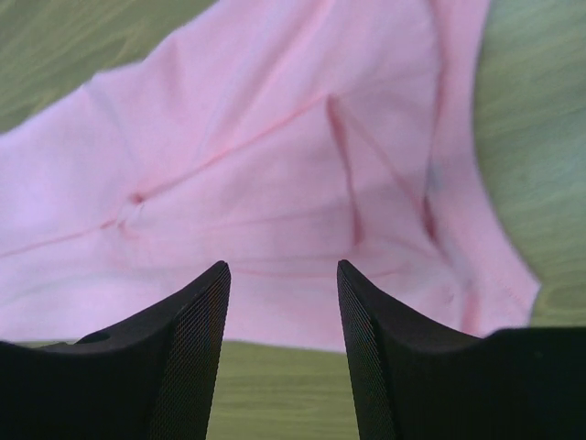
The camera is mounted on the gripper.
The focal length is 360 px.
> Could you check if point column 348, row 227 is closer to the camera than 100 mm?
no
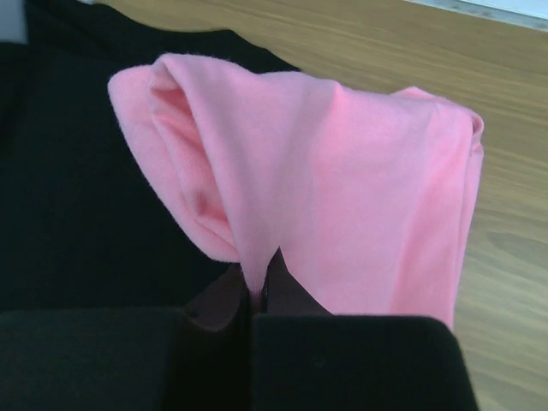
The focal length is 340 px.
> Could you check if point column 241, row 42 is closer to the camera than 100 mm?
no
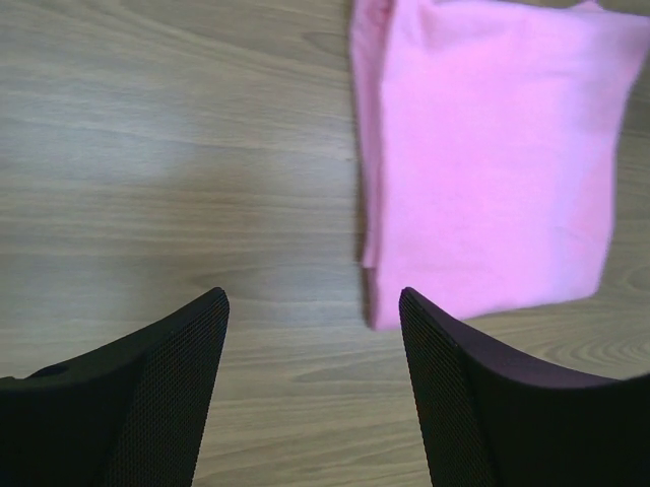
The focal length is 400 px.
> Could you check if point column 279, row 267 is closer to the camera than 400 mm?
yes
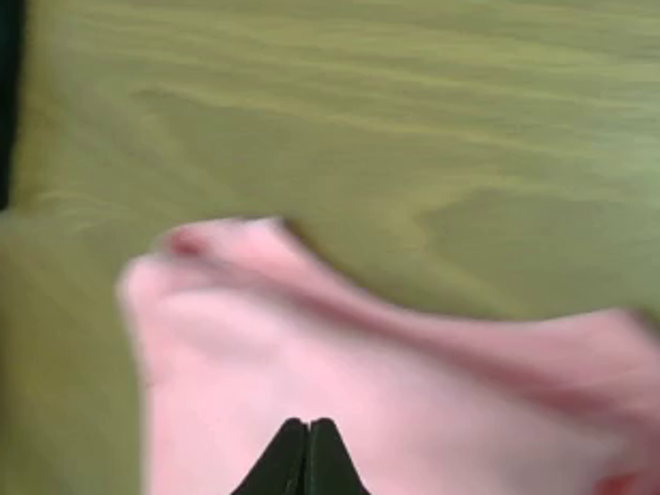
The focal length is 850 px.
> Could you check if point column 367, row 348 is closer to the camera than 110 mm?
no
